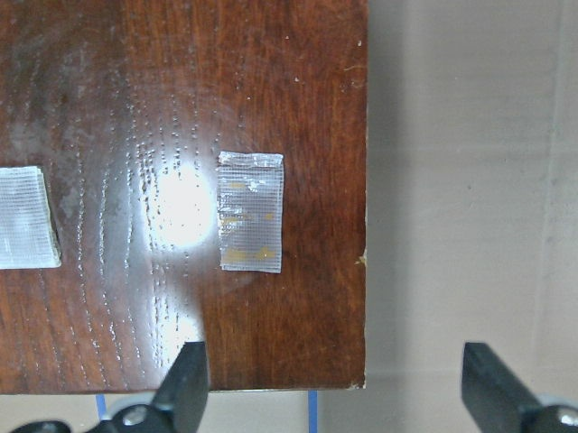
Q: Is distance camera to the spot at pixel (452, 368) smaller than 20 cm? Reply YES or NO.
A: NO.
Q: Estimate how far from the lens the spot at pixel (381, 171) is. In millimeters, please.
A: Roughly 400 mm.
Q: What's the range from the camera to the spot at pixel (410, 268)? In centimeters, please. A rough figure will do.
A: 42 cm or so.
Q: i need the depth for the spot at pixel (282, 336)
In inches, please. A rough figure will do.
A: 9 in or so.
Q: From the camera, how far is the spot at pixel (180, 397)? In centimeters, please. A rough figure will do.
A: That's 11 cm.
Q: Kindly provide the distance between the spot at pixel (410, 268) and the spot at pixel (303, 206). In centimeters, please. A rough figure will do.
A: Around 25 cm.
